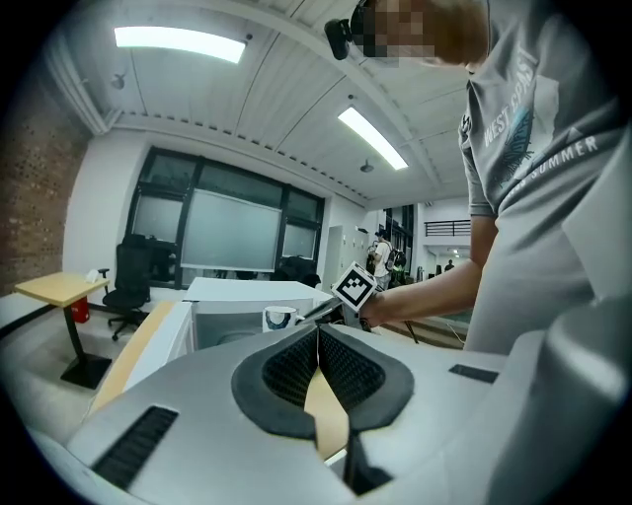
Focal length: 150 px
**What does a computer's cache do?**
A cache keeps frequently used data close at hand so it can be accessed faster.

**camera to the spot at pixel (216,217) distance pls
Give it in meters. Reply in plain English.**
That's 2.29 m.

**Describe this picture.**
A fisheye view past black gripper fingers shows a person in a T-shirt reaching toward a device with a square black-and-white marker, in a room with windows, ceiling lights and furniture.

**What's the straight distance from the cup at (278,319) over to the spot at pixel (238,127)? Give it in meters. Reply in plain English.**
roughly 2.77 m

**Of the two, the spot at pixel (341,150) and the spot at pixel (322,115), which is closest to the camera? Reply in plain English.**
The spot at pixel (322,115) is nearer the lens.

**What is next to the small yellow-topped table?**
A black office chair

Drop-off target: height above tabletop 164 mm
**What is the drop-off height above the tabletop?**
The drop-off height is 164 mm above the tabletop.

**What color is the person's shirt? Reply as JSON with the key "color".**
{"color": "gray"}

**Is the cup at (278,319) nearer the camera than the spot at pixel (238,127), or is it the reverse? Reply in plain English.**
The cup at (278,319) is closer to the camera.

